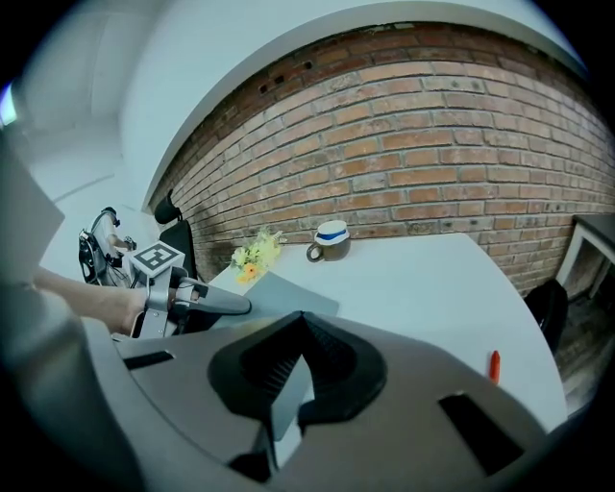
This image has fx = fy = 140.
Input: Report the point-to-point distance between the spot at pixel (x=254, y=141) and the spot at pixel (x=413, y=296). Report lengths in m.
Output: 0.733 meters.
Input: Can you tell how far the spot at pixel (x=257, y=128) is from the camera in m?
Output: 0.493 meters.
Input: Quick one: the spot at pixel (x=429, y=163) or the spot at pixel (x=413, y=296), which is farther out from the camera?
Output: The spot at pixel (x=429, y=163).
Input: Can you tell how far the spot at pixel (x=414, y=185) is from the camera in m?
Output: 0.387 meters.
